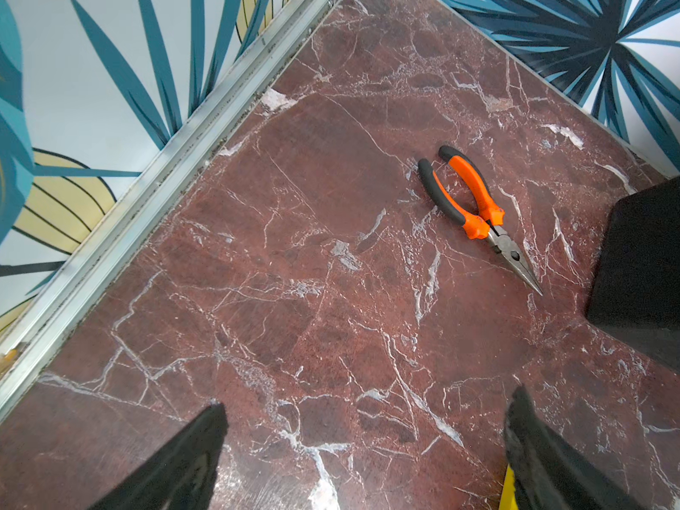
Input: Which is at less depth: the spot at pixel (444, 80) or the spot at pixel (301, 284)?
Output: Measured from the camera, the closer of the spot at pixel (444, 80) and the spot at pixel (301, 284) is the spot at pixel (301, 284).
Input: Which is at less depth: the spot at pixel (601, 379) or the spot at pixel (56, 35)?
Output: Measured from the camera, the closer of the spot at pixel (601, 379) and the spot at pixel (56, 35) is the spot at pixel (56, 35).
Input: Report the depth value at the spot at pixel (128, 114).
Output: In camera coordinates, the spot at pixel (128, 114) has a depth of 256 mm.
Input: What's the distance to the spot at pixel (405, 230) from the camera position?
Output: The spot at pixel (405, 230) appears at a camera distance of 270 mm.
Input: Work out how far the spot at pixel (334, 121) is from the camera's viewpoint.
Output: From the lens, the spot at pixel (334, 121) is about 281 mm away.
